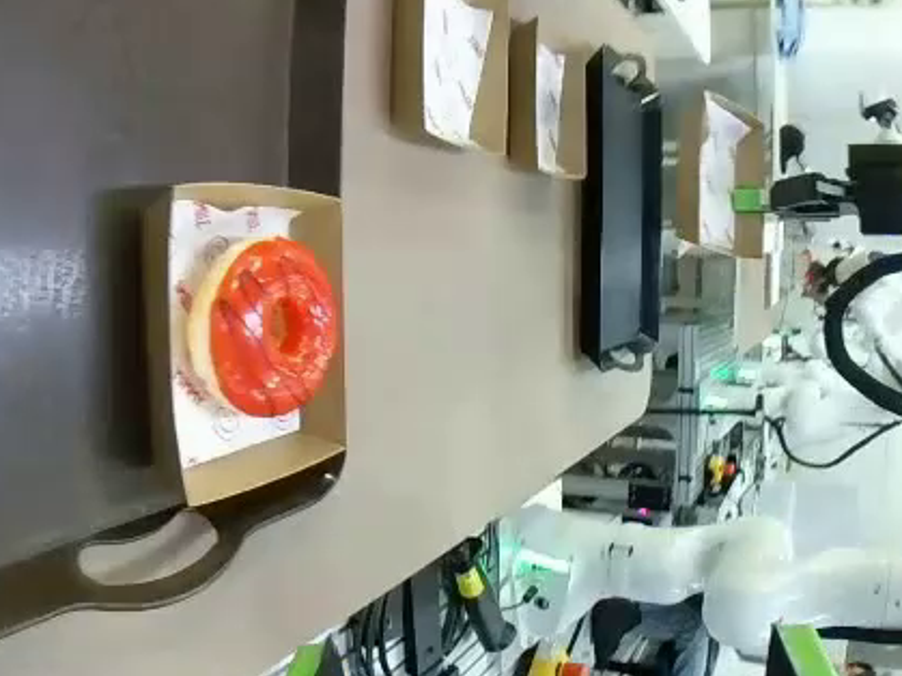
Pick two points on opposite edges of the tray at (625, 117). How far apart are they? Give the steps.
True size ≈ 41.5 cm
Edges: (619, 367), (622, 57)
Size in the image = sqrt((622 - 619)^2 + (367 - 57)^2) = 310 px
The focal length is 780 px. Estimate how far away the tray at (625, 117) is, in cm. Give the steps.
Distance from the camera = focal length * true size / size in the image = 780 * 41.5 / 310 = 104.4 cm
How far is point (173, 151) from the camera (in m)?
0.34
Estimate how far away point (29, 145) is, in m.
0.26
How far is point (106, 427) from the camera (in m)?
0.32
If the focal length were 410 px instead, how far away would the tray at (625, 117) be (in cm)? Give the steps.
Distance from the camera = focal length * true size / size in the image = 410 * 41.5 / 310 = 54.9 cm
